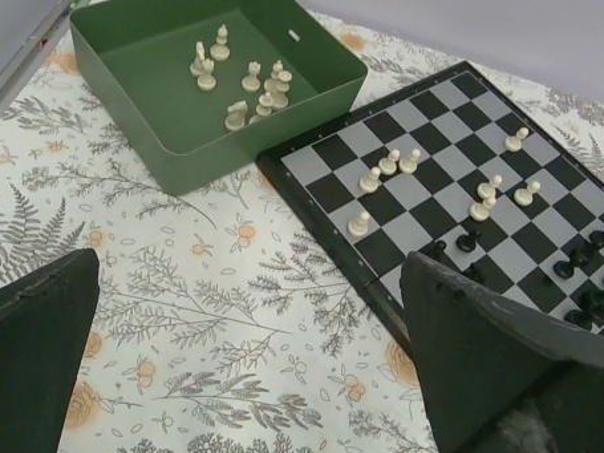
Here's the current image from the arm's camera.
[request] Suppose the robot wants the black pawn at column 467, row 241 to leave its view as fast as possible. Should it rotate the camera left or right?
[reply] left
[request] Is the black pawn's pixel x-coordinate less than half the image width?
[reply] no
